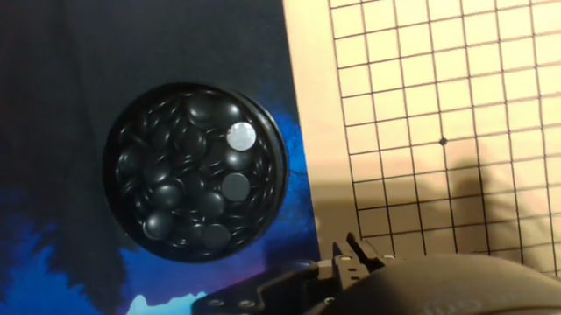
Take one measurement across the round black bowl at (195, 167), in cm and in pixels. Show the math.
Real span ≈ 12.9 cm
Opposite edges: (195, 84), (195, 262)
Apparent span = 262 - 84 = 178 px
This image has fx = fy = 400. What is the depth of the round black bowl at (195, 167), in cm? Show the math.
Depth = focal length * real span / apparent span = 400 * 12.9 / 178 = 29.0 cm
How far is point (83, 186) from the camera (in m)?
0.343
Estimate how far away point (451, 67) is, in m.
0.297
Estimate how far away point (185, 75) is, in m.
0.323
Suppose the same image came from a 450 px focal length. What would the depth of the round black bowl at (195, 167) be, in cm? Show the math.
Depth = focal length * real span / apparent span = 450 * 12.9 / 178 = 32.6 cm
